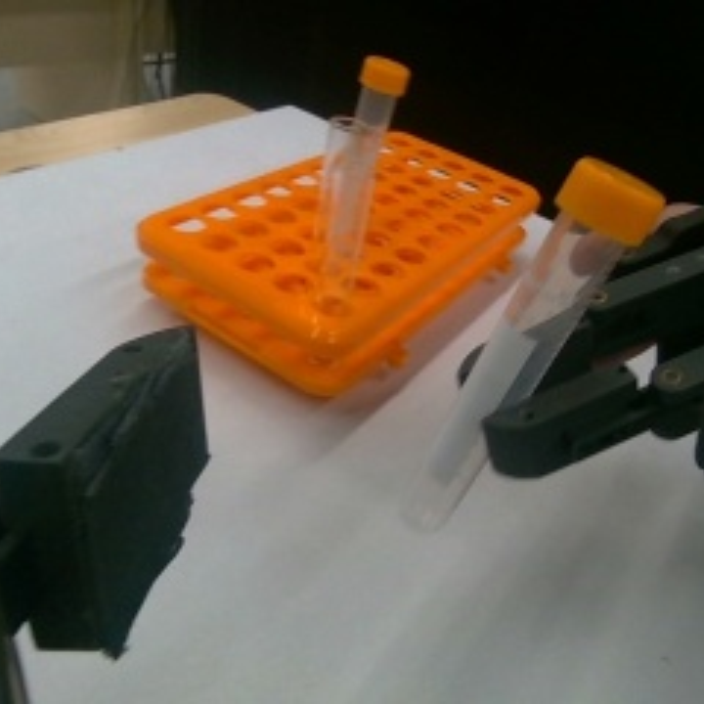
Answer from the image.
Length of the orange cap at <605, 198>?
approx. 2.0 cm
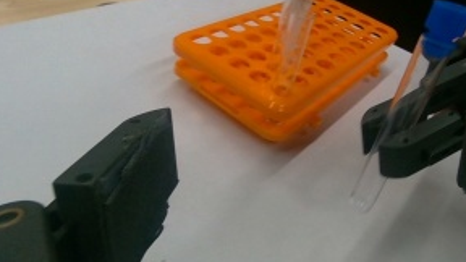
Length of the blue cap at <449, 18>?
approx. 2.2 cm
